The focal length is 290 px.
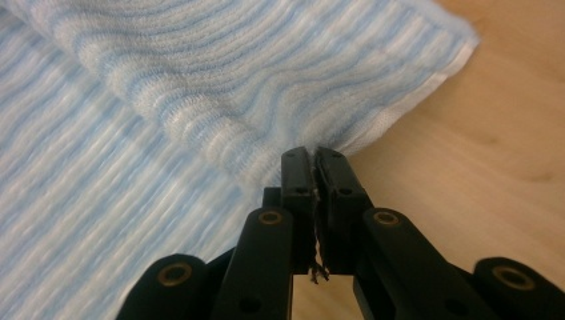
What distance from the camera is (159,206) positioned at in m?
0.152

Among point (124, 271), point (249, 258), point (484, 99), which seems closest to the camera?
point (249, 258)

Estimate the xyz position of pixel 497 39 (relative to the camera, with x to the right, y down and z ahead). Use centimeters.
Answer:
(13.3, -7.4, 17.7)

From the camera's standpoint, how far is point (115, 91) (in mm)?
163

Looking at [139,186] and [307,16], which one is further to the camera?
[307,16]

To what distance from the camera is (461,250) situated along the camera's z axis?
0.501ft

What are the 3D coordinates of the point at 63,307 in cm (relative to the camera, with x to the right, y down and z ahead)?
(-11.5, 7.8, 15.1)

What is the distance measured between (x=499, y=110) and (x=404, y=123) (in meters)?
0.056

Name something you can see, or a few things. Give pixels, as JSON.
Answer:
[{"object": "towel", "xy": [220, 80]}]

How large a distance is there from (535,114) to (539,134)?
0.012 m

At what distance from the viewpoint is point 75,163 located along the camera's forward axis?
159 mm

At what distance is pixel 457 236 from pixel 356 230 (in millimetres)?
109

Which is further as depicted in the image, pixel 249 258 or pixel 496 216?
pixel 496 216

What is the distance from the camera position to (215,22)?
0.581 ft

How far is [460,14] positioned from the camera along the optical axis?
0.182 meters

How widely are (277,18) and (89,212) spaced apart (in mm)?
157

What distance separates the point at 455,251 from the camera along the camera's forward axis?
0.501 ft

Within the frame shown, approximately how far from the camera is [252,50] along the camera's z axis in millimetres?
175
